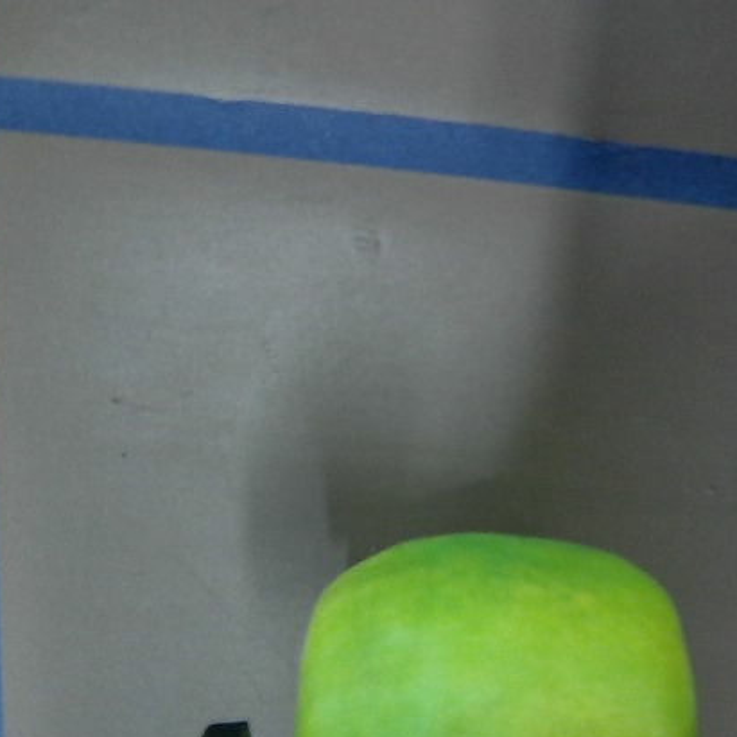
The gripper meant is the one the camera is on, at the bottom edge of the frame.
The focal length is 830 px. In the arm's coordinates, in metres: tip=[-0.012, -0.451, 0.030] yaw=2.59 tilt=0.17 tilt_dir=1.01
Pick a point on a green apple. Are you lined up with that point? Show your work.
Green apple: at (501, 691)
Going straight down, the gripper lands at: (496, 645)
Offset right in the picture ≈ -0.003 m
Offset up in the picture ≈ 0.028 m, ignoring height (the point only appears below the landing spot because of the viewpoint)
Picture right, in the arm's axes = (cos(yaw), sin(yaw)) = (cos(2.59), sin(2.59)) = (-0.852, 0.524)
Picture up, in the arm's axes = (-sin(yaw), cos(yaw)) = (-0.524, -0.852)
Move = offset right × picture right + offset up × picture up = -0.003 × (-0.852, 0.524) + 0.028 × (-0.524, -0.852) = (-0.012, -0.025) m
New position = tip + move = (-0.012, -0.451) + (-0.012, -0.025) = (-0.024, -0.476) m
Distance to move = √((-0.012)² + (-0.025)²) = 0.028 m
Lined up (within 0.02 m)? 0.028 ≥ 0.02, so no
